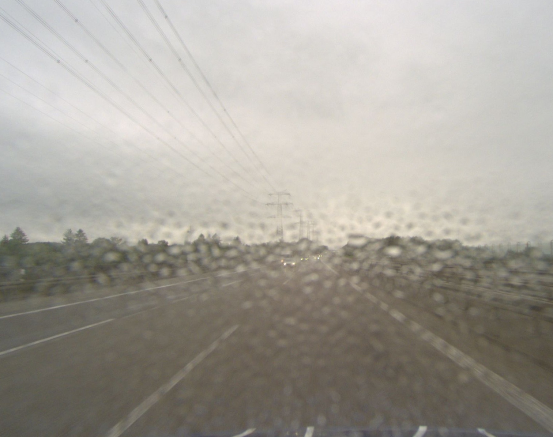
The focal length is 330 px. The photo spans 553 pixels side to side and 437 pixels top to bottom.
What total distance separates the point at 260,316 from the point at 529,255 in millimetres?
40791

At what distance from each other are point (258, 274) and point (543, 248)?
3187 centimetres

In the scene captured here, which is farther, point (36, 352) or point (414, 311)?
point (414, 311)

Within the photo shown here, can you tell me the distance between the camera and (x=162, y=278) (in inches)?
1193

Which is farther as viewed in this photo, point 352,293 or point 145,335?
point 352,293

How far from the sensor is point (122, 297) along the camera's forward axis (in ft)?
53.1

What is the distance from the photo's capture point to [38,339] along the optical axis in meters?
7.76

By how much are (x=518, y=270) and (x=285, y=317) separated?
41567 mm

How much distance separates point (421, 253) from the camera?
75855 mm

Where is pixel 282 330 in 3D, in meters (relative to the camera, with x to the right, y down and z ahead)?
(0.15, 2.57, 7.43)

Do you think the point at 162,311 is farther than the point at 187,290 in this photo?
No

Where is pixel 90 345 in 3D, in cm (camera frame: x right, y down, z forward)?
(-378, 264, 703)

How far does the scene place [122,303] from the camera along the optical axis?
45.2ft

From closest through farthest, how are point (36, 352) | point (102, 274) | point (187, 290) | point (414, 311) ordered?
point (36, 352) → point (414, 311) → point (187, 290) → point (102, 274)

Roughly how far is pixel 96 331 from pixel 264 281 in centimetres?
1557

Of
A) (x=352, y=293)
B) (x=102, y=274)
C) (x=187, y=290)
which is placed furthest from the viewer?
(x=102, y=274)

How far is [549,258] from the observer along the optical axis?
3292cm

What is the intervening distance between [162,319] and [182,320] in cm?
90

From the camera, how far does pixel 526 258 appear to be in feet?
120

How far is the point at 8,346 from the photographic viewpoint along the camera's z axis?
7.23 metres

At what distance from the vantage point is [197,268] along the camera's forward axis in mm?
43900

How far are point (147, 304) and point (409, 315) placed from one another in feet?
32.2

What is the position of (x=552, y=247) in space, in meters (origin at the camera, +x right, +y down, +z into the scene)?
(29.59, 2.98, 32.51)
